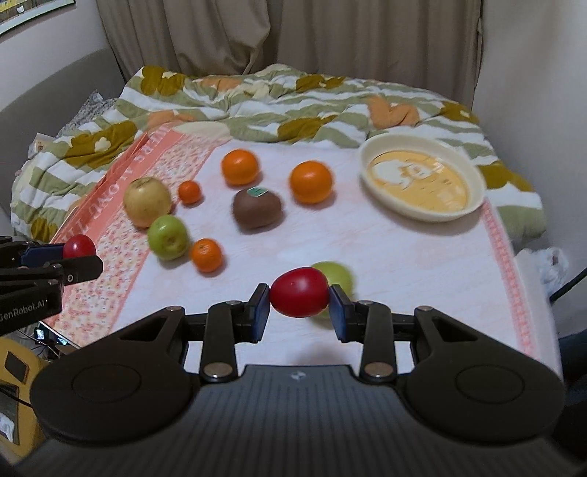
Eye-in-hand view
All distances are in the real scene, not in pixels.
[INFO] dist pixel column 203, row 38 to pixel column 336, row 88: 78.0 cm
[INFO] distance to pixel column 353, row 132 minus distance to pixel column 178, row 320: 70.8 cm
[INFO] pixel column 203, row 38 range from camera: 115.1 cm
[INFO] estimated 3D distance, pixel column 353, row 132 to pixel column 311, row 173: 52.4 cm
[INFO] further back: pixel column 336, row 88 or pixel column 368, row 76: pixel column 368, row 76
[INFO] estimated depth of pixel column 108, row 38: 111.3 cm
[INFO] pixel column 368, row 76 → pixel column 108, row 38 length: 164.8 cm
